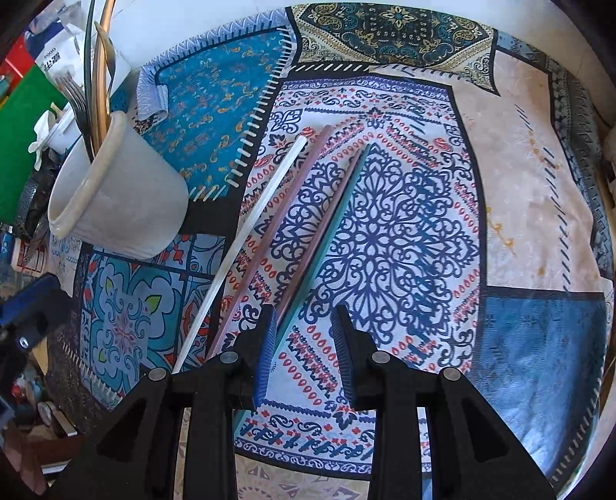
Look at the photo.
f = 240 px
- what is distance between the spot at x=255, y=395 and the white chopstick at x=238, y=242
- The segment joining the spot at x=255, y=395 and the white chopstick at x=238, y=242 has a length of 10.5 centimeters.
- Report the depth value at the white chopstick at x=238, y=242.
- From where the picture was taken, the white chopstick at x=238, y=242 is about 15.2 centimeters away.
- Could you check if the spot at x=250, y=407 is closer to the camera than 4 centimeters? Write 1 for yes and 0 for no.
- 0
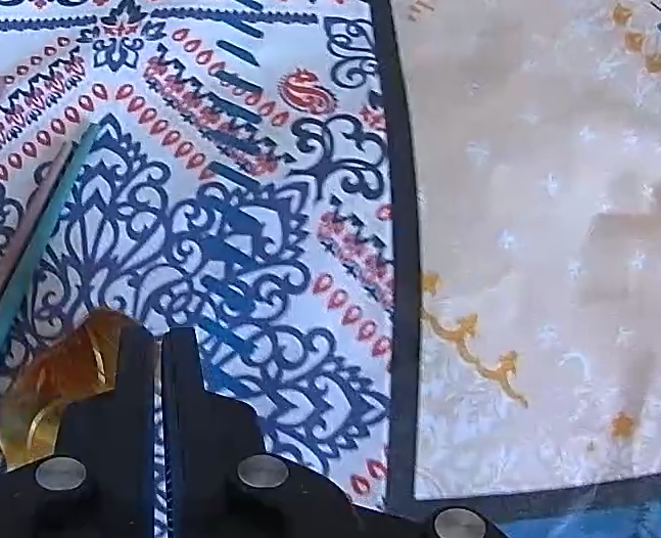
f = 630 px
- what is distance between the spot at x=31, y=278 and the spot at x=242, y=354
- The segment joining the spot at x=31, y=278 and the spot at x=242, y=354 has a length of 5.6 centimeters.
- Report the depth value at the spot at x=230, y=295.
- From where the picture was taken, the spot at x=230, y=295 is about 14.9 centimeters away.
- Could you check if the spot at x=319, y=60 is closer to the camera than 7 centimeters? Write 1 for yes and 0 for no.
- 0
